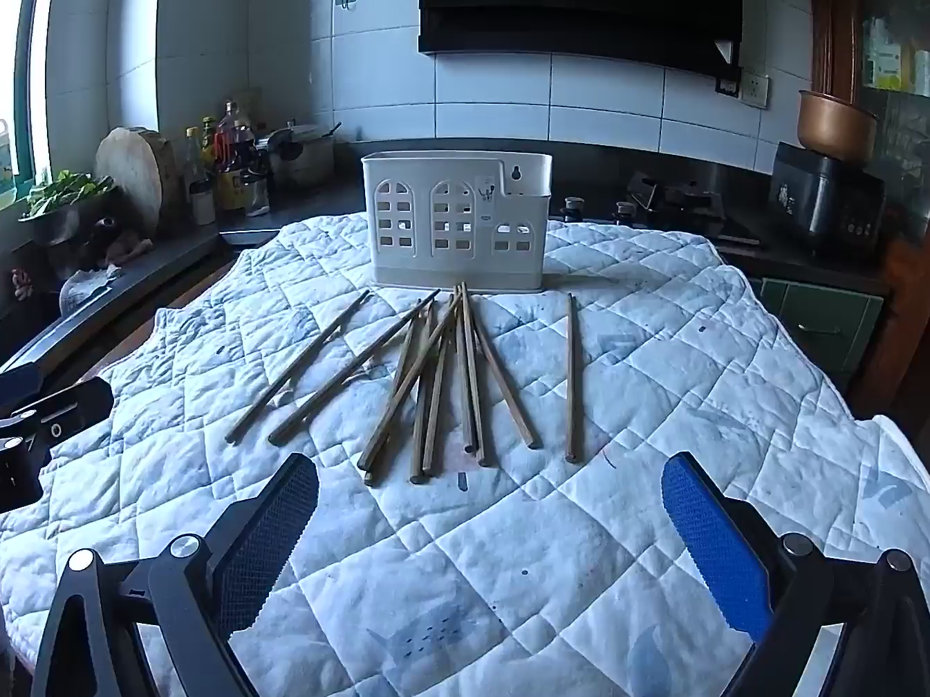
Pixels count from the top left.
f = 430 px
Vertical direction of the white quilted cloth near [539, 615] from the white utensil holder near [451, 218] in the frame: down
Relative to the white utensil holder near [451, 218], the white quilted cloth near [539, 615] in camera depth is closer.
